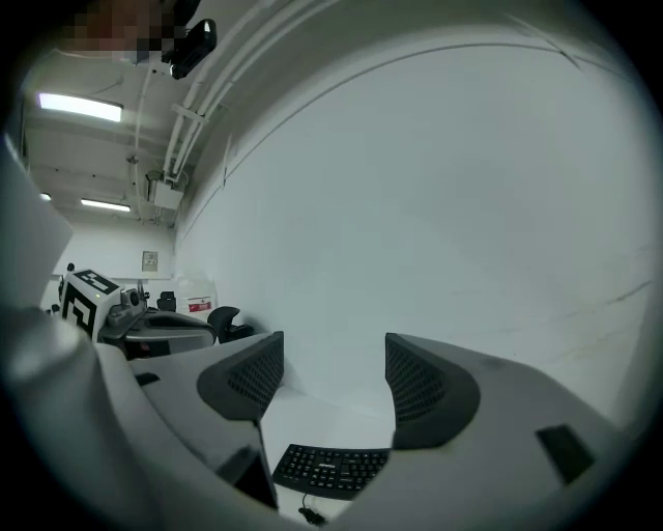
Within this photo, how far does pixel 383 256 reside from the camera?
1.298ft

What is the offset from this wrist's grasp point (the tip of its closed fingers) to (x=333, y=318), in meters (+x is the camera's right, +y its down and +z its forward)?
(0.008, 0.126, 0.367)

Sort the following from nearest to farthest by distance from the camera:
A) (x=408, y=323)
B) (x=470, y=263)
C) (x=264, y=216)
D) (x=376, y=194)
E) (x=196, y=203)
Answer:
(x=470, y=263), (x=408, y=323), (x=376, y=194), (x=264, y=216), (x=196, y=203)

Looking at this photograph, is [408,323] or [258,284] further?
[258,284]

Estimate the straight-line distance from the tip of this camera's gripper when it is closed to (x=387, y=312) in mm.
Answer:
325

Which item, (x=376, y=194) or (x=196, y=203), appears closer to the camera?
(x=376, y=194)

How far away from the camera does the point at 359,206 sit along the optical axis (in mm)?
434

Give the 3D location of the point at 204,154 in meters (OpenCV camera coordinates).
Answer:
(-1.951, -1.639, 1.699)

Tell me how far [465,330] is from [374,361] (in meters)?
0.252

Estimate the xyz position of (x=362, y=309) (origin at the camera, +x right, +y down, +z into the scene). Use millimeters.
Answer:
(82, 134, 423)

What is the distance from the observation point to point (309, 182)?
0.544 m

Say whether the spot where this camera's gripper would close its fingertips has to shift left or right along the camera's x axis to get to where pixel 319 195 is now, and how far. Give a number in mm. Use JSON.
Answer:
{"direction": "left", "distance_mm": 39}

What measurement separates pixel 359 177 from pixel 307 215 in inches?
8.72

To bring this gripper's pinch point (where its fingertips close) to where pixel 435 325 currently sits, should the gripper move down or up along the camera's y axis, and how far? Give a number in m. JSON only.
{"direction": "down", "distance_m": 0.097}

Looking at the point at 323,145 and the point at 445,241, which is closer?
the point at 445,241

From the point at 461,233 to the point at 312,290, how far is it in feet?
1.497

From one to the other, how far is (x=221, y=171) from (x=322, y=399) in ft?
5.943

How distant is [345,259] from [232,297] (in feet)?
2.634

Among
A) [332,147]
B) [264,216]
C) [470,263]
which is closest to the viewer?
[470,263]

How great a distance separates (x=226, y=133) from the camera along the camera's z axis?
1.285 meters

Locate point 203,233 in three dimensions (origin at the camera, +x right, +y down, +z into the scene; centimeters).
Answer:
(-129.0, -27.8, 129.3)

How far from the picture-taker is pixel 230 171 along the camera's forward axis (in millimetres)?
985

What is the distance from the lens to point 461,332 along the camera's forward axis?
11.09 inches

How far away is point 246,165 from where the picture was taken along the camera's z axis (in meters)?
0.848

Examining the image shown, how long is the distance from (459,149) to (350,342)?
609mm

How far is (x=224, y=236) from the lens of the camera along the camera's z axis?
955mm

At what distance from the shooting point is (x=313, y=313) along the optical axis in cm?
51.8
